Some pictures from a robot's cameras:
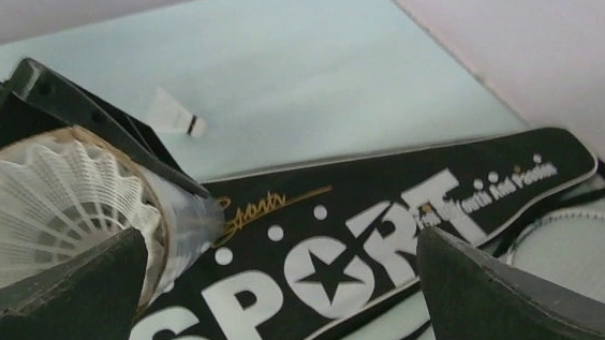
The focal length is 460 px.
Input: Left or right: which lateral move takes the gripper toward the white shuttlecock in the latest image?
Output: left
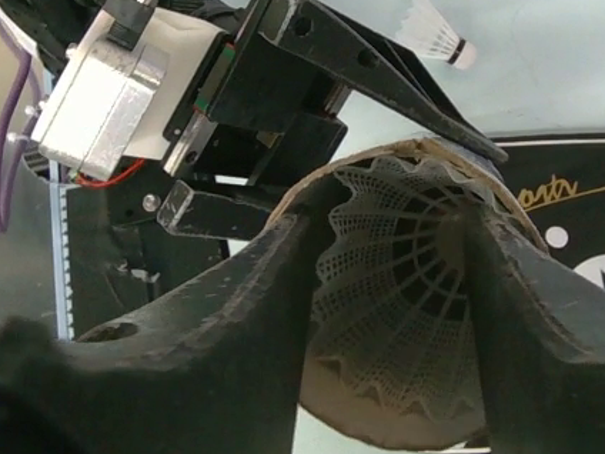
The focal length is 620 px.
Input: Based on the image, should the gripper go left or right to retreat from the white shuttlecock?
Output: left
